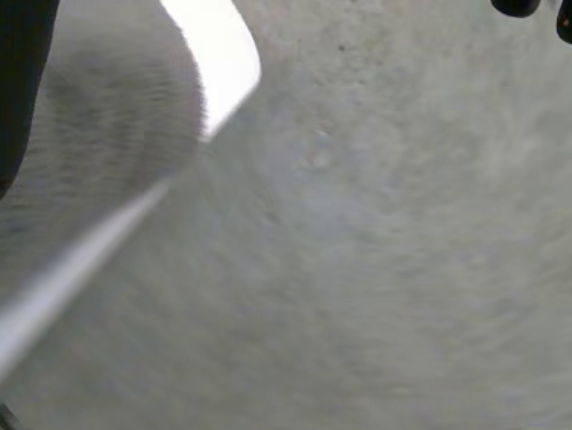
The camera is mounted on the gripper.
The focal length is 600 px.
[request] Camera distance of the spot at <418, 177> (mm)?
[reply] roughly 571 millimetres
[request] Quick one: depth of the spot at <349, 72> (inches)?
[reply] roughly 21.1 inches
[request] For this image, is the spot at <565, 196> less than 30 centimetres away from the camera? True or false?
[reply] false
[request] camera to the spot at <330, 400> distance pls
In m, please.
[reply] roughly 0.750 metres
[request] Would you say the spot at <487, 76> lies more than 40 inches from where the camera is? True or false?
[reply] false
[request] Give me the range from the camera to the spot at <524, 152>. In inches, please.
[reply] roughly 21.0 inches
